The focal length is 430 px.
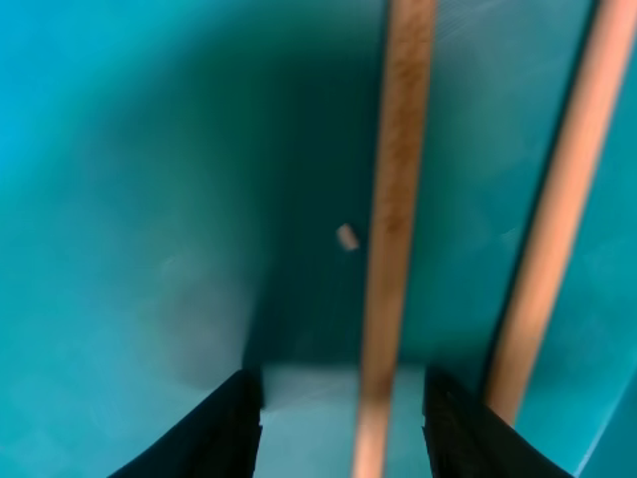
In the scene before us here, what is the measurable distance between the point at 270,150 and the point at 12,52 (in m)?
0.050

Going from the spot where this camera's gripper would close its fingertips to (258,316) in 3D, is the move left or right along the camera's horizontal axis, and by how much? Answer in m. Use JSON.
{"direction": "left", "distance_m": 0.018}

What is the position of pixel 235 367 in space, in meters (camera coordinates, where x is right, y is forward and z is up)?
(-0.018, 0.097, -0.028)

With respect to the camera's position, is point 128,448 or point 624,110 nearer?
point 624,110

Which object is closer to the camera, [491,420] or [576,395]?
[491,420]

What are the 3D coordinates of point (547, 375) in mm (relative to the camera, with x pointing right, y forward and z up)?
(50, 92, -30)

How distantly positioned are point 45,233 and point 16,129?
0.069 feet

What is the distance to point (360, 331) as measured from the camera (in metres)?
0.091

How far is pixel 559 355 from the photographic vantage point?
9.0 cm

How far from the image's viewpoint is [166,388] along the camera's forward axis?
102 mm

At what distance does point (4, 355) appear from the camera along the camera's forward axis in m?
0.102

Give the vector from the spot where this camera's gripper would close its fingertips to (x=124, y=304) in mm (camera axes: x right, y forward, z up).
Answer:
(-47, 1, 20)

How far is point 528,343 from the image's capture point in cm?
8.8

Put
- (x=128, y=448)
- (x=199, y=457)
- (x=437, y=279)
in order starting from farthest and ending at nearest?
(x=128, y=448)
(x=437, y=279)
(x=199, y=457)

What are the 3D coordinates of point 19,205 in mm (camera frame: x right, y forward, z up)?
(-61, 90, 7)

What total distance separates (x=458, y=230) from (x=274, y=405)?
56 mm

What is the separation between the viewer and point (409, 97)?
2.89 inches

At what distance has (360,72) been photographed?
0.075 meters

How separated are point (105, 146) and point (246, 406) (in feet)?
0.190

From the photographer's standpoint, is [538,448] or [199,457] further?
[538,448]

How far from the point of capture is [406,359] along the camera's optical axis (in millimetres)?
93

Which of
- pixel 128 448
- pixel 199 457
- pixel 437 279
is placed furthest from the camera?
pixel 128 448

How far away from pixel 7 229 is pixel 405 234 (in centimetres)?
8.2

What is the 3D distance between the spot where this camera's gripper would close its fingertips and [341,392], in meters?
0.002

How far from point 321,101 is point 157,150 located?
3.3 centimetres

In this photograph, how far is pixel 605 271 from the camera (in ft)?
0.273
